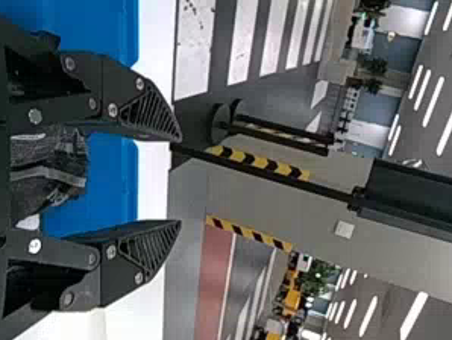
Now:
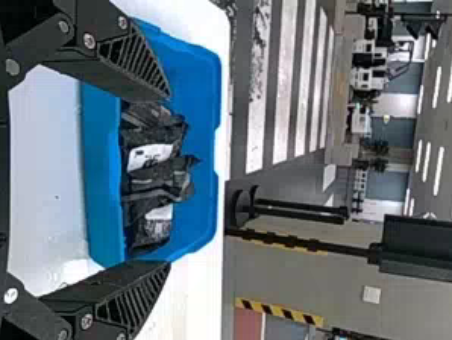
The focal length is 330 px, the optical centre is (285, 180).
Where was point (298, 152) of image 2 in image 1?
[289, 64]
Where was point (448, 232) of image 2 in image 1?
[437, 187]
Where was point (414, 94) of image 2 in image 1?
[426, 11]
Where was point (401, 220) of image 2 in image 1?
[390, 167]
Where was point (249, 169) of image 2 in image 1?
[231, 80]
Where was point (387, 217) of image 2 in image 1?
[377, 161]
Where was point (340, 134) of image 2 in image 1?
[338, 47]
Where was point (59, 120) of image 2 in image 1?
out of view
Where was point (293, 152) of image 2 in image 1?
[284, 64]
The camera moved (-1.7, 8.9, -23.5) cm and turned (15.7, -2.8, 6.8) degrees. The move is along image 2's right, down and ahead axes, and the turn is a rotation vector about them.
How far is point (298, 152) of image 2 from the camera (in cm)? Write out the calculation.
Match in image 1: (289, 64)
Lens distortion: small
With the camera's turn undone = (289, 64) rotated by (-15.7, 2.8, -6.8) degrees = (297, 158)
Disparity in y = 158 - 152 = 6 px, too small to triangulate
Depth by eye: about 457.7 cm
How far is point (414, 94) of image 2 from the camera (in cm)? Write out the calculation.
Match in image 1: (426, 11)
Lens distortion: small
With the camera's turn undone = (426, 11) rotated by (-15.7, 2.8, -6.8) degrees = (416, 96)
Disparity in x = 416 - 414 = 2 px, too small to triangulate
Depth by eye: about 1073.9 cm
